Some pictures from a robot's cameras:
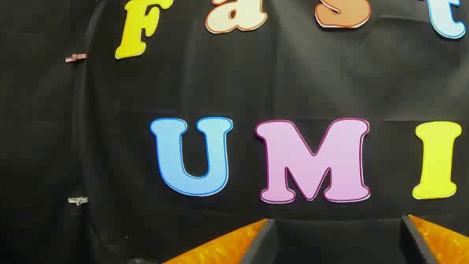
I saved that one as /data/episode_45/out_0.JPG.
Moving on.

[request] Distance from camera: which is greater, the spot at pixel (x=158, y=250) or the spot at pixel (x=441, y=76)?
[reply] The spot at pixel (x=158, y=250), by depth.
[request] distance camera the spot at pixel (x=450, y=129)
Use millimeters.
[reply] Depth: 597 millimeters.
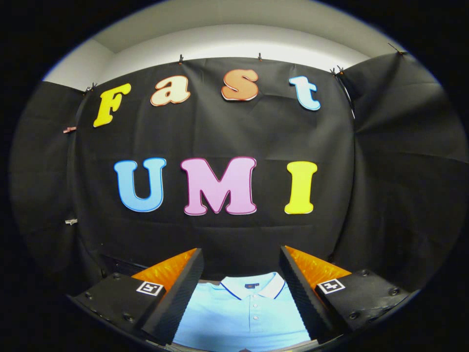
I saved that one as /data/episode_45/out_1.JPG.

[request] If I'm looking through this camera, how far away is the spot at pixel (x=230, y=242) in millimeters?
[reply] Close to 739 millimeters.
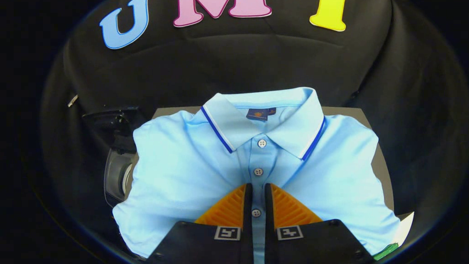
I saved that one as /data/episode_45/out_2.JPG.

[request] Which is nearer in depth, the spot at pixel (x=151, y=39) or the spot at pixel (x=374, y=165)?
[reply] It looks like the spot at pixel (x=374, y=165) is nearer.
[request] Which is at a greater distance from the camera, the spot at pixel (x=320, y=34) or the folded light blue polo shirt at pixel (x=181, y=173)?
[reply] I think the spot at pixel (x=320, y=34).
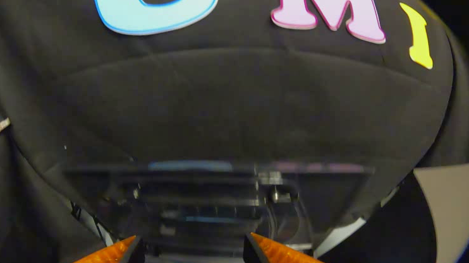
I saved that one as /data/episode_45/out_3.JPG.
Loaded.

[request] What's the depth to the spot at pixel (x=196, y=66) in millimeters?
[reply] Somewhere near 457 millimeters.
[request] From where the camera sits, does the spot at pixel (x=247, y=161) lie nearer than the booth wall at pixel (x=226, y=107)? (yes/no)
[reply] no
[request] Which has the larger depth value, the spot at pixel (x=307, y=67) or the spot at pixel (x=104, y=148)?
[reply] I think the spot at pixel (x=104, y=148).
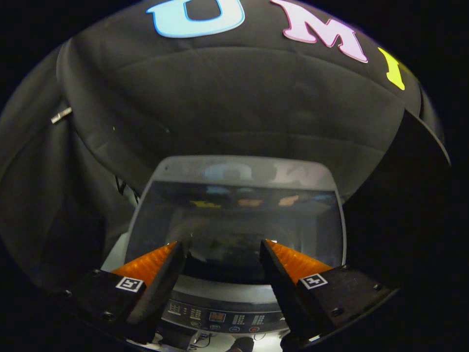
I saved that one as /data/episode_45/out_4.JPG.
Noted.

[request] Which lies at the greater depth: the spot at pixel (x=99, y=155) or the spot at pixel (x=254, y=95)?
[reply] Farther: the spot at pixel (x=99, y=155)
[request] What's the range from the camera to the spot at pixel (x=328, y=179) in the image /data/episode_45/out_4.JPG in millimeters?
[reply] It's roughly 267 millimeters from the lens.
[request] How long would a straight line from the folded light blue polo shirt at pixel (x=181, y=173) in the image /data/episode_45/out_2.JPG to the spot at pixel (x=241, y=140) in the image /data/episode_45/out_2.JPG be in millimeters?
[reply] roughly 85 millimeters
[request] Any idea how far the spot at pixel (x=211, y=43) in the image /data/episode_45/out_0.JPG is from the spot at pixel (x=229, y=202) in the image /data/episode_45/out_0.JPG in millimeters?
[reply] Somewhere around 629 millimeters.
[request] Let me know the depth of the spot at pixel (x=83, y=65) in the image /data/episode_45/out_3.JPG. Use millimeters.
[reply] The camera is 404 millimeters from the spot at pixel (x=83, y=65) in the image /data/episode_45/out_3.JPG.
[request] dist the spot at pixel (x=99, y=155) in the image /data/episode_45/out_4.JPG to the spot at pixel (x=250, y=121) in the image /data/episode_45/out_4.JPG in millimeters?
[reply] I get 697 millimeters.
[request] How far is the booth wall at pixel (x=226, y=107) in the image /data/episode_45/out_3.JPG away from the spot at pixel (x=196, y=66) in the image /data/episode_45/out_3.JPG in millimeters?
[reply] I get 139 millimeters.
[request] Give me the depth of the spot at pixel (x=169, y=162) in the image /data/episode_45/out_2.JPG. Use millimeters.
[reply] It's about 172 millimeters away.
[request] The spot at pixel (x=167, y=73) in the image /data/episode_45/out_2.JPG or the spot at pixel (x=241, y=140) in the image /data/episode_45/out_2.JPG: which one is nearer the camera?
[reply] The spot at pixel (x=241, y=140) in the image /data/episode_45/out_2.JPG, it seems.
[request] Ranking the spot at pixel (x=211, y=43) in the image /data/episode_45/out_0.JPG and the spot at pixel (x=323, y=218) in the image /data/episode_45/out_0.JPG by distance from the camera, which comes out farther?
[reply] Farther: the spot at pixel (x=211, y=43) in the image /data/episode_45/out_0.JPG
